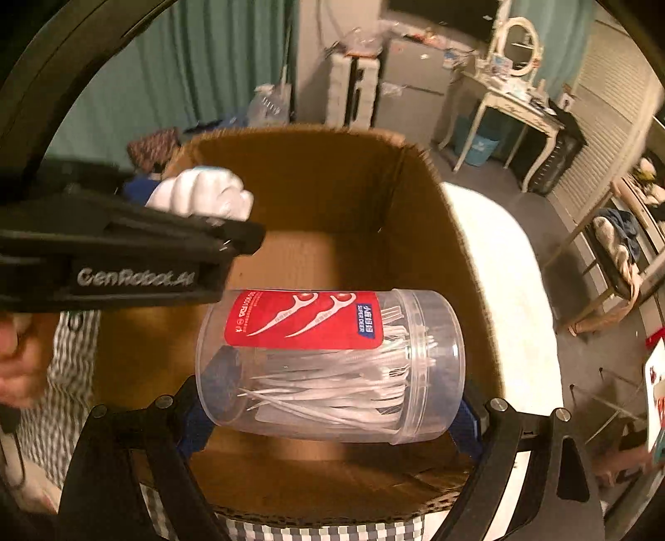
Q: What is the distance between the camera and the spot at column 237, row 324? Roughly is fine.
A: Approximately 3 inches
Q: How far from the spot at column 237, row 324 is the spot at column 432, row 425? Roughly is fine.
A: Approximately 3 inches
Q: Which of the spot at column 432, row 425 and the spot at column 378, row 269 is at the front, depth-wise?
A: The spot at column 432, row 425
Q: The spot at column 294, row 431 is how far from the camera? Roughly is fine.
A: Approximately 3 inches
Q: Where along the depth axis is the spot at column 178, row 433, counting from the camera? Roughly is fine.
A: Approximately 2 inches
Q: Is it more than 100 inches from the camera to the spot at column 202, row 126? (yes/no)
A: No
